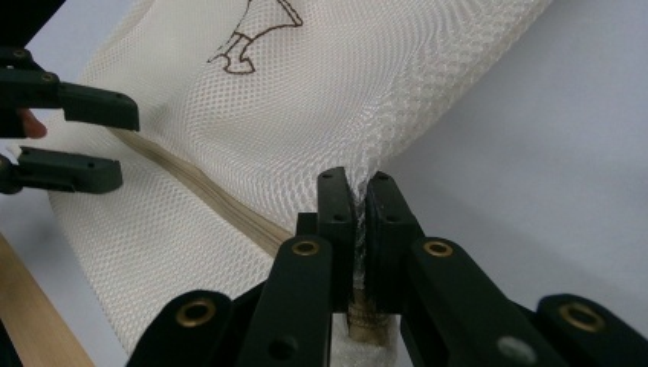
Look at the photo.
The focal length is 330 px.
the spot at (x=500, y=133) or the spot at (x=376, y=126) nearer to camera
Answer in a sentence. -> That's the spot at (x=376, y=126).
Estimate the distance between the camera and the spot at (x=407, y=159). Answer in a sentence. -> The depth is 18.7 cm.
From where this photo was taken, how far away is the spot at (x=414, y=269)? Answer in a sentence. -> Its depth is about 6.9 cm.
Estimate the distance between the camera and the spot at (x=153, y=146). Tell me briefly. -> 24.9 cm.
Determine whether the spot at (x=340, y=95) or the spot at (x=147, y=63) is closer to the camera. Tell me briefly. -> Closer: the spot at (x=340, y=95)
